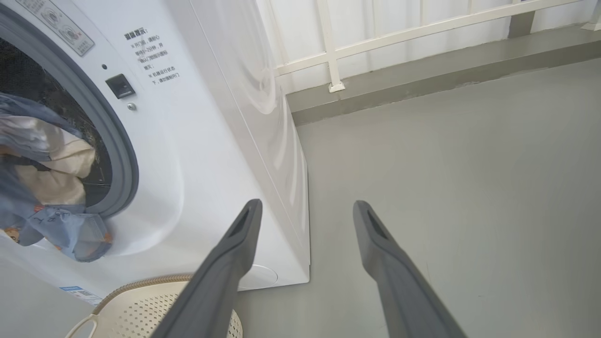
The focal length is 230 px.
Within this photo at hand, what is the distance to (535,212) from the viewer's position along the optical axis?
46.2cm

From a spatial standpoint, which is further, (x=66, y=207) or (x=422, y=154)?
(x=422, y=154)

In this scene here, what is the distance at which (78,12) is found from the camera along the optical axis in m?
0.190

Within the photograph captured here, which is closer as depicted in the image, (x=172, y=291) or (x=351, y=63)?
(x=172, y=291)

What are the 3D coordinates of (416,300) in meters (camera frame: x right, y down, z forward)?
(0.032, 0.036, 0.063)

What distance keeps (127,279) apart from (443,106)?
107.1 cm

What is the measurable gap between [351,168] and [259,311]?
1.521 ft

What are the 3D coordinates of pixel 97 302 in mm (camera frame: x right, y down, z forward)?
(-487, 324, 533)

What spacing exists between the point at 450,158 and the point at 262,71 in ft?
1.835

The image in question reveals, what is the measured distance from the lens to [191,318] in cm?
5.7

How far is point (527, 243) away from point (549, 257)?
3.7cm

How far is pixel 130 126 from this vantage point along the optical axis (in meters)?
0.267

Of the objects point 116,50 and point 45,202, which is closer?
point 116,50

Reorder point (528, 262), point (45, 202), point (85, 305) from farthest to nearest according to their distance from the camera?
point (85, 305), point (528, 262), point (45, 202)

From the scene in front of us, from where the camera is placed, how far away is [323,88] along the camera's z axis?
111.5 cm

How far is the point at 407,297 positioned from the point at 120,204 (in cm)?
41.8

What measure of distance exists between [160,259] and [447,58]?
1.270m

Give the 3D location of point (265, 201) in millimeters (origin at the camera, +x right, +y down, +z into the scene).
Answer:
(-48, 46, 321)

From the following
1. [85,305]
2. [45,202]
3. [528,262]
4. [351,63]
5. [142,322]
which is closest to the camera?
[45,202]

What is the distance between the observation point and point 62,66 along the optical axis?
0.727 ft

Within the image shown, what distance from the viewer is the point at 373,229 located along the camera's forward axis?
9.1 cm

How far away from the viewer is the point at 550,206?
0.462 meters

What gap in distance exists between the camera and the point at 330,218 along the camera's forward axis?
0.605 metres
